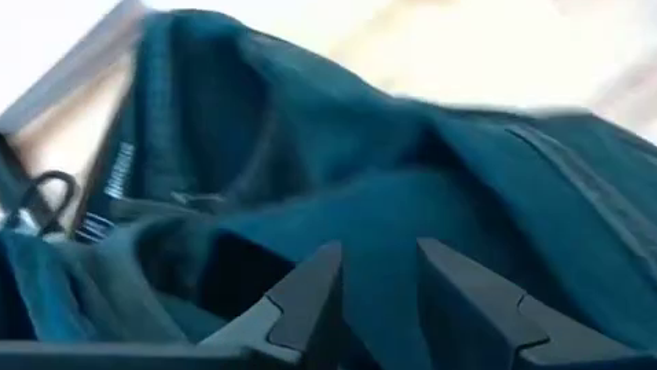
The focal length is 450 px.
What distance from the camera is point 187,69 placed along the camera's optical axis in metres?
0.27

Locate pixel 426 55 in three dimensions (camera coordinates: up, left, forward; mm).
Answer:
(85, -65, 291)

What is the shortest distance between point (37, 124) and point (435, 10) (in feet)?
1.02

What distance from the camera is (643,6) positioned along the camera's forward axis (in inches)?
10.48

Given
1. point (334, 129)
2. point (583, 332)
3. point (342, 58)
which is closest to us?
point (583, 332)

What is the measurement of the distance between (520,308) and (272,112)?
20.0cm

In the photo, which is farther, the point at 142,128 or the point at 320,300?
the point at 142,128

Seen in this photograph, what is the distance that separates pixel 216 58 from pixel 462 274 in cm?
22.5

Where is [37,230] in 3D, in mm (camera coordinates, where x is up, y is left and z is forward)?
(-33, 212, 324)

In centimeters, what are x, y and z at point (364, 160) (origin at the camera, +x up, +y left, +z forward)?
(1.3, -1.9, 22.8)

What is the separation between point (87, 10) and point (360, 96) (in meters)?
0.23

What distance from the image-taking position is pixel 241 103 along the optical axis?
26.5 centimetres

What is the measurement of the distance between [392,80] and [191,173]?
0.468 ft

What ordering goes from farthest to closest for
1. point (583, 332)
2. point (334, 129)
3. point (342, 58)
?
point (342, 58)
point (334, 129)
point (583, 332)

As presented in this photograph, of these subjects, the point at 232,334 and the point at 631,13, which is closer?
the point at 232,334

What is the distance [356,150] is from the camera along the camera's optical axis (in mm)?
229

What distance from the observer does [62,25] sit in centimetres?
32.0

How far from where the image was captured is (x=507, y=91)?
0.28m

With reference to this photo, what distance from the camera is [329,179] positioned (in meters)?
0.23

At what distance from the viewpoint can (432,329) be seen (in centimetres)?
9.1

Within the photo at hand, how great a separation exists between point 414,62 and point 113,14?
218 mm

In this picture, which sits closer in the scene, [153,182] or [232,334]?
[232,334]

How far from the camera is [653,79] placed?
266 millimetres
